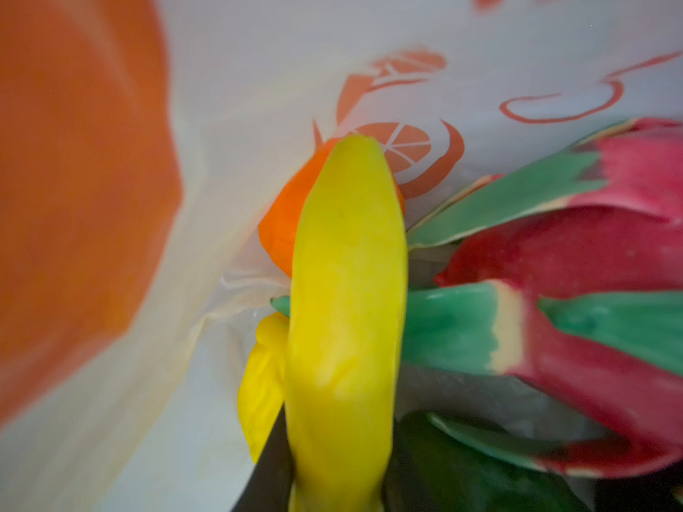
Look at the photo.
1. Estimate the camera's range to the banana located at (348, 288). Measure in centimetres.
6.6 centimetres.
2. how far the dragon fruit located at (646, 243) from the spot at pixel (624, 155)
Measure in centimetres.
2.3 centimetres.
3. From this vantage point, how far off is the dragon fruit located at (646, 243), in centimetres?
6.6 centimetres.
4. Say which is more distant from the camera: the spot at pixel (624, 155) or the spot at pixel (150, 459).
The spot at pixel (150, 459).
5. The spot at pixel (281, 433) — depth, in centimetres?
7.7 centimetres.
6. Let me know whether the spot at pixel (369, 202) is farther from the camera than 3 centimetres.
Yes.
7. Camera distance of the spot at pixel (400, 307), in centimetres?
7.0 centimetres.
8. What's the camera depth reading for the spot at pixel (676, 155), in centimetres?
7.1 centimetres.
